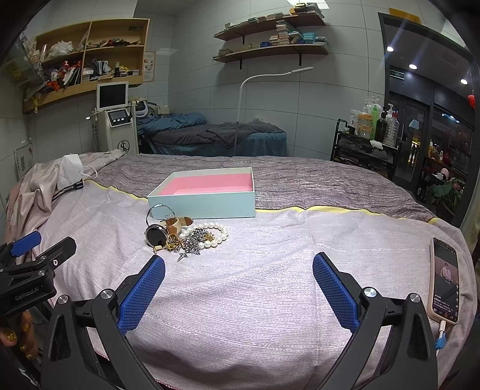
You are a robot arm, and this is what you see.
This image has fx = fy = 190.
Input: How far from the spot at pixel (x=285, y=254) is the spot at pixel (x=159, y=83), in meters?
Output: about 3.285m
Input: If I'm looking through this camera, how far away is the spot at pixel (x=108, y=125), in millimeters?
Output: about 1219mm
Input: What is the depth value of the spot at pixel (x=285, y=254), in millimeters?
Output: about 225mm
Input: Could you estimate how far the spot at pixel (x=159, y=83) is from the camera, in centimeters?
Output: about 239.0cm
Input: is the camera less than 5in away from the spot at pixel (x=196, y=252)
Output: no
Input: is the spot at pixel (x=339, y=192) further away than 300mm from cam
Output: yes
